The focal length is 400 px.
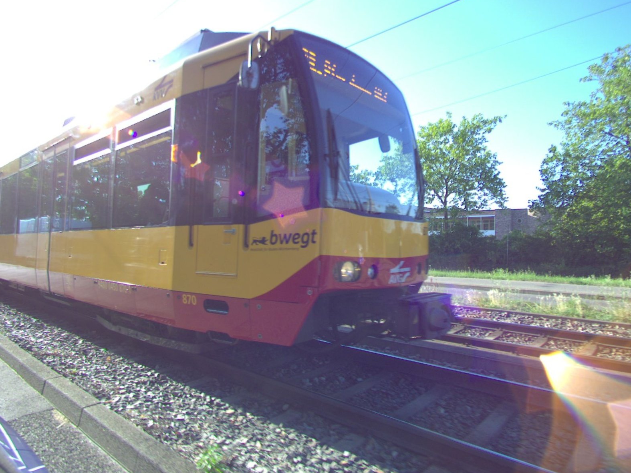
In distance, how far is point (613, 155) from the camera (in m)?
23.0

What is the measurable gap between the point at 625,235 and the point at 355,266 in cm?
2803

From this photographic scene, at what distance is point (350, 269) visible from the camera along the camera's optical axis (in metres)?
3.38

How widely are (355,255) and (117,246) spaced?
3.27 metres

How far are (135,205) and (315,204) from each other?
2.73 meters

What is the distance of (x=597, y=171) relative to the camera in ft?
80.1

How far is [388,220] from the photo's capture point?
3519mm

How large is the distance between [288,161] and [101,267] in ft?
11.2

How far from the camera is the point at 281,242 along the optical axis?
3.41 metres

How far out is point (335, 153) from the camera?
3365 mm

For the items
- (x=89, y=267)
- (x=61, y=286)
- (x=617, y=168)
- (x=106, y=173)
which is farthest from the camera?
(x=617, y=168)

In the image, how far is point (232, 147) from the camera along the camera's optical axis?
3.70 m

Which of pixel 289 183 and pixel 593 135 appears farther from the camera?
pixel 593 135

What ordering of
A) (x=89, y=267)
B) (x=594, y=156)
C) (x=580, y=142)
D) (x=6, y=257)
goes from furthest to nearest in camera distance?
(x=594, y=156) → (x=580, y=142) → (x=6, y=257) → (x=89, y=267)

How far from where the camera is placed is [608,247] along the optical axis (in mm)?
24041

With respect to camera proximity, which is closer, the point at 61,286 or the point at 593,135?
the point at 61,286

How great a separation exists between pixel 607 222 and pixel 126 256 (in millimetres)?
34406

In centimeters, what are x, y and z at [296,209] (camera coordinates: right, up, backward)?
(-16, 22, -335)

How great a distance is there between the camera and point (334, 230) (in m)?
3.25

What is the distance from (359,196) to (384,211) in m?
0.32

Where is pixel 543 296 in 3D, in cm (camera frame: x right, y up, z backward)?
(473, -120, -822)

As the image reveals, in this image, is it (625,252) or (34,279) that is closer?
(34,279)

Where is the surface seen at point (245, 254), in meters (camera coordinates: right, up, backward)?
(-0.62, -0.15, -3.56)
